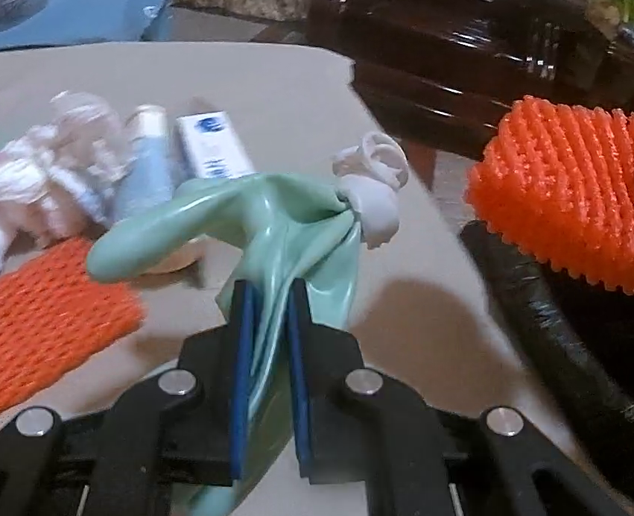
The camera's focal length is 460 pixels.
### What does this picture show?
A black gripper with blue-lined jaws holds a limp, shiny mint-green rubbery item with a white piece at its end over a pale tabletop, with bumpy orange pads, a pale blue tube, a small white box and crumpled white material around it.

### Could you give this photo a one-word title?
Grasping

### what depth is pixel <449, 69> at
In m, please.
1.221 metres

